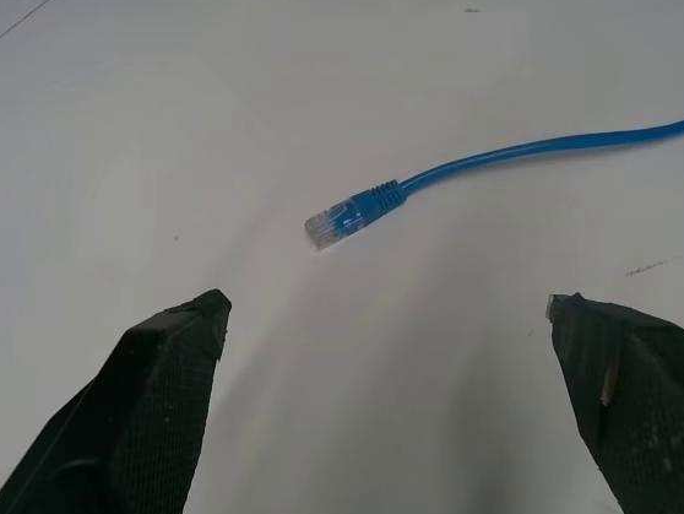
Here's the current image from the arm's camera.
<question>The spot at pixel column 359, row 331 farther than the spot at pixel column 573, row 369 by in cm?</question>
<answer>~8.4 cm.</answer>
<question>please estimate depth for the spot at pixel column 319, row 328
Answer in cm.</question>
<answer>~17.6 cm.</answer>
<question>distance from camera to the spot at pixel column 593, row 362 in cm?</question>
<answer>~8.2 cm.</answer>
<question>please estimate depth for the spot at pixel column 161, row 292
Answer in cm.</question>
<answer>~19.2 cm.</answer>
<question>The spot at pixel column 593, row 362 from the spot at pixel column 372, row 297, distance in cm?</question>
<answer>~10.3 cm.</answer>
<question>Estimate how far from the lens the spot at pixel column 372, row 297 is. Answer in cm.</question>
<answer>~17.9 cm.</answer>
